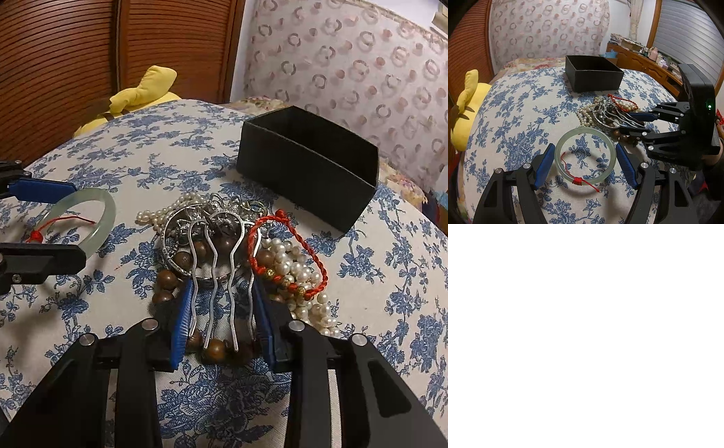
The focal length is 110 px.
the open black box at 592,76 distance from lens	8.7 inches
measured depth of the wooden dresser at 646,66	48.7 inches
Euclidean the open black box at 592,76–the spot at pixel 520,93	6.9 inches
the spot at pixel 542,202 or the spot at pixel 585,27 farther away	The spot at pixel 585,27
the spot at pixel 520,93 depth from viewpoint	8.6 inches
